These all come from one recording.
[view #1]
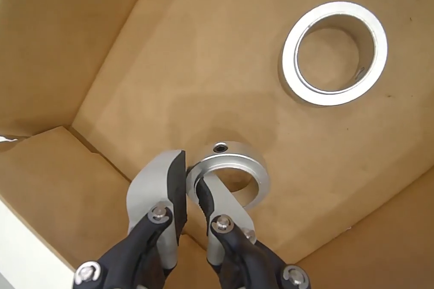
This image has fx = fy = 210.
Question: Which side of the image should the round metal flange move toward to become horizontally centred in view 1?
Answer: left

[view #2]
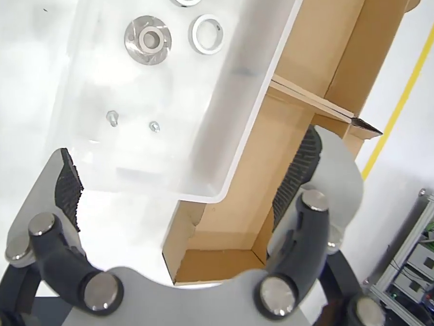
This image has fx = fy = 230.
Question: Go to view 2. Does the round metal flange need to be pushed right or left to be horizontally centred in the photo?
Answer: right

